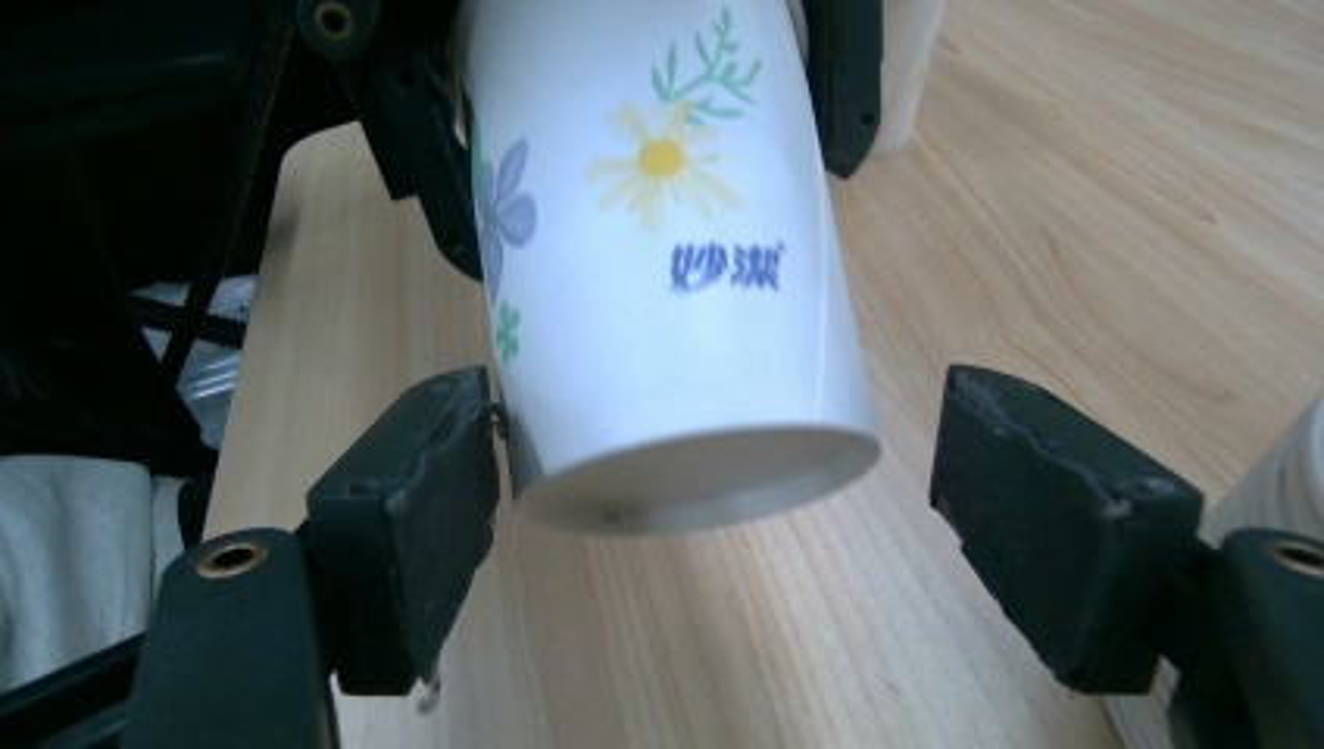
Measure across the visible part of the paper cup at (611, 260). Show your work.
Physical span ≈ 5.1 cm
Edges: (489, 279), (832, 228)
Apparent span = √((832 - 489)² + (279 - 228)²) = 347 px
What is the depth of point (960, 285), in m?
0.269
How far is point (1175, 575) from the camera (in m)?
0.067
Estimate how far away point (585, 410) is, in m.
0.089
